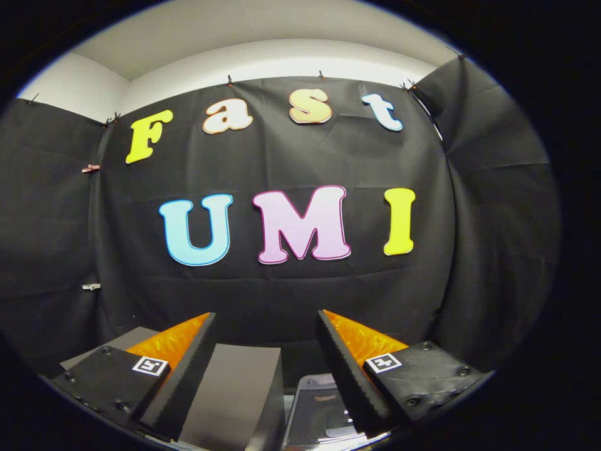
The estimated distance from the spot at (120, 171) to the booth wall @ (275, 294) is 42 in.
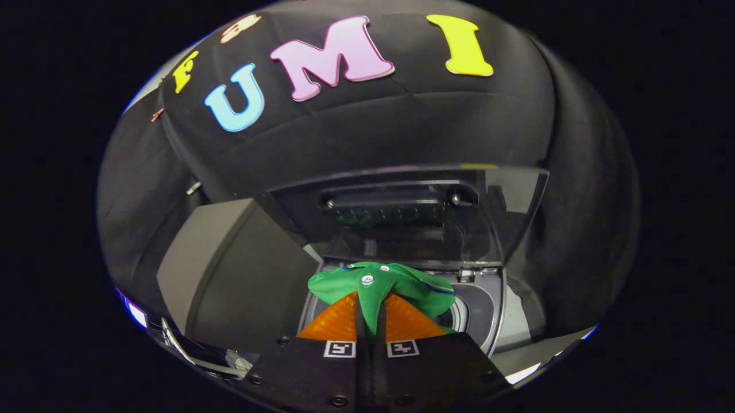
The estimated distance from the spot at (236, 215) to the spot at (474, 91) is 28 in.
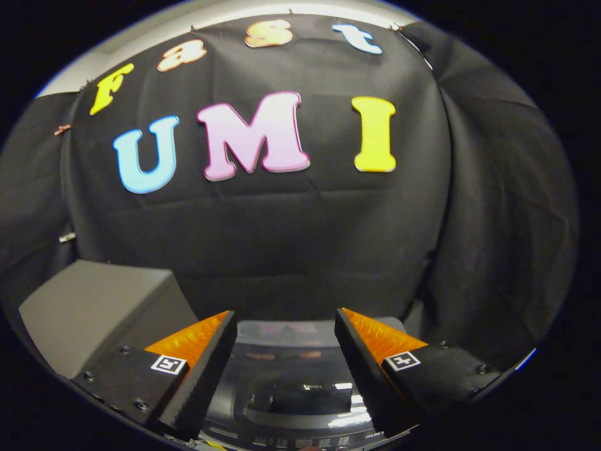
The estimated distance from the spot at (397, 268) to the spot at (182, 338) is 34 in.
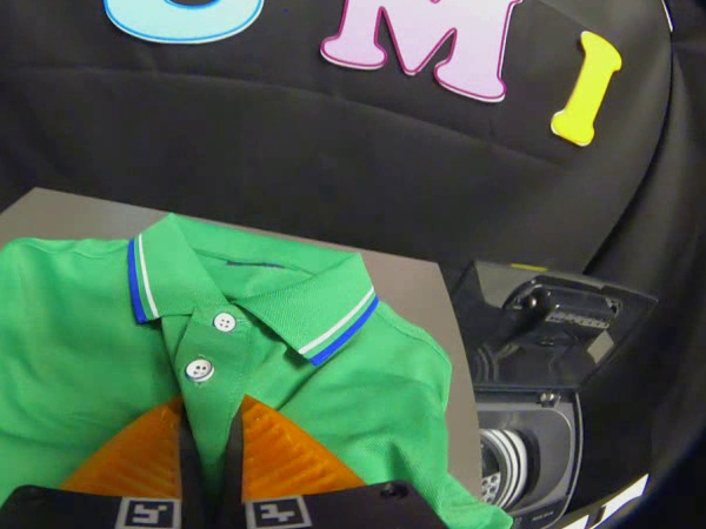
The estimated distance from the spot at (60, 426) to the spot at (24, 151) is 32 in.
